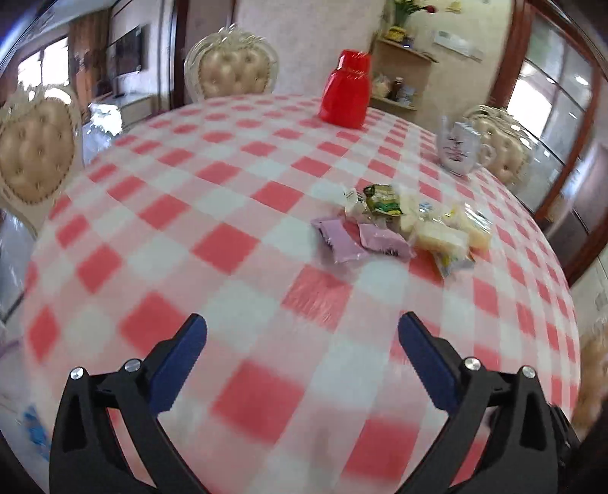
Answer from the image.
is the surface at <329, 258> further away than 5.8in from cam
Answer:
yes
is the surface at <337, 262> further away than 4in from cam
Answer:
yes
is the surface at <238, 164> further away than 30in from cam
Answer:
no
is the surface at <287, 243> further away than 20in from cam
Answer:
no
is the surface at <455, 103> further away than 90in from cam
Answer:
no
is the surface at <423, 344> further away than 2in from cam
Answer:
yes
What depth would a depth sensor at the camera report for the surface at <381, 289>? Reply in plain English.
Answer:
Around 9.4in.
